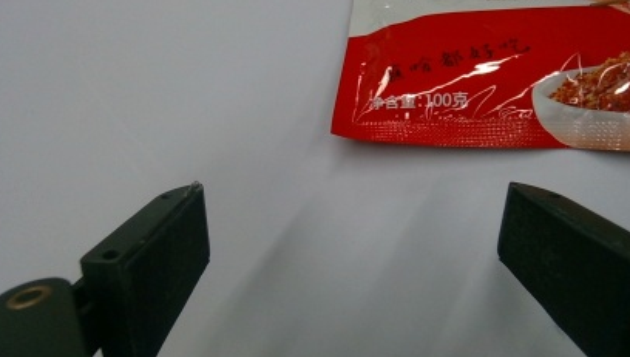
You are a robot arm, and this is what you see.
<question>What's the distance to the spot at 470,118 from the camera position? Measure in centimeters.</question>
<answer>That's 12.6 cm.</answer>
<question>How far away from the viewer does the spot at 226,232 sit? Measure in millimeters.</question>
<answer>It's 133 mm away.</answer>
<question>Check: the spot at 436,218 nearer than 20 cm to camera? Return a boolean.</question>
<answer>True</answer>
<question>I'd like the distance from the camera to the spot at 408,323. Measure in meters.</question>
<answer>That's 0.107 m.</answer>
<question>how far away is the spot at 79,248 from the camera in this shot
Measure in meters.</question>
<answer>About 0.142 m.</answer>
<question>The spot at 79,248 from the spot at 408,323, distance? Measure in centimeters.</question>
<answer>Around 13.6 cm, point to point.</answer>
